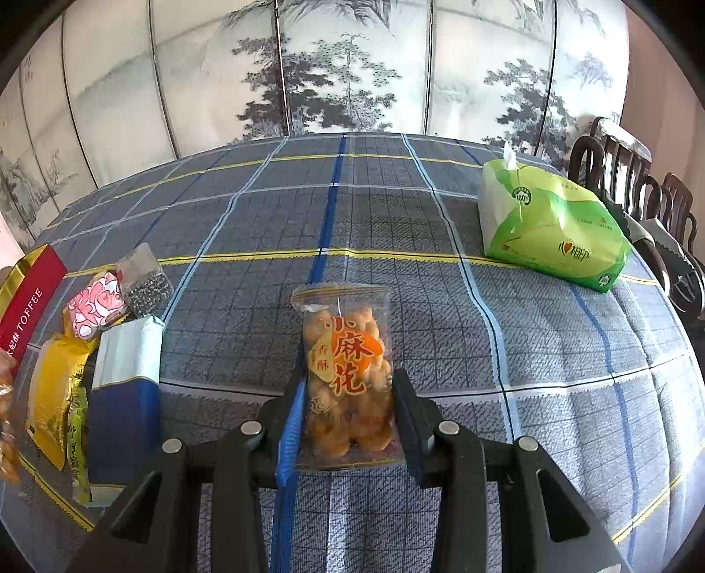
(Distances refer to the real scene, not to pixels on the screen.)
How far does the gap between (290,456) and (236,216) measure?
22.2 centimetres

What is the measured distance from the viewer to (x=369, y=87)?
0.677m

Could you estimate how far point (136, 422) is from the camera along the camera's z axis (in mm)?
93

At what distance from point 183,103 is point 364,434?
3.690 ft

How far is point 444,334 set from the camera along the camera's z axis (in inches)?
5.56

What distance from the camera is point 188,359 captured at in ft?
0.445

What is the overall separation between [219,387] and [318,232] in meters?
0.137

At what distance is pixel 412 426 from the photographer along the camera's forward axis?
0.081 metres

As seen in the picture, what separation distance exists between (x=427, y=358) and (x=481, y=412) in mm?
40

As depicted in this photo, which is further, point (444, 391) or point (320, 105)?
point (320, 105)

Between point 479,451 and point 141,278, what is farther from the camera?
point 141,278

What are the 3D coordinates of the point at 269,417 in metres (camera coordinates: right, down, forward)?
(-0.026, 0.038, 0.083)

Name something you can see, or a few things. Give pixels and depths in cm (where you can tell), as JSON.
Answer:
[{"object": "painted folding screen", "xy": [352, 66]}, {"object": "plaid cloth", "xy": [396, 220], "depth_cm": 21.6}, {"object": "green tissue pack", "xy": [550, 229], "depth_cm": 14.5}]

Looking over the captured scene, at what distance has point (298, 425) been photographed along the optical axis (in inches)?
3.57

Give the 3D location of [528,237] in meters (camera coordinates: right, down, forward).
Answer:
(0.126, -0.047, 0.154)

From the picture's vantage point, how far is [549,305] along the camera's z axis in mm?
153

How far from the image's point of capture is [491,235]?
0.578ft
